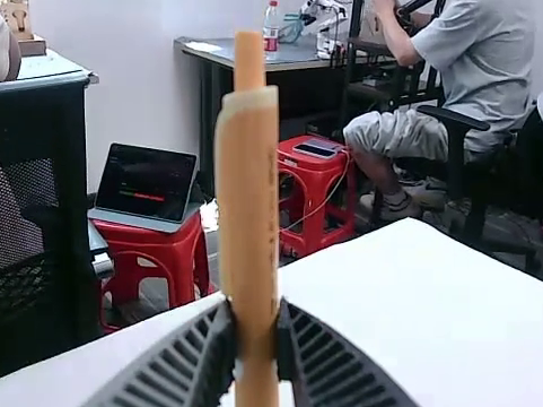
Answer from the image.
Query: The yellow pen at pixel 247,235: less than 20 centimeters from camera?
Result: Yes.
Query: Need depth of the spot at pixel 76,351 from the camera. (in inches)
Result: Approx. 19.2 inches.
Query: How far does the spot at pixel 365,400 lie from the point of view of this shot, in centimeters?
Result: Approx. 9.3 centimeters.
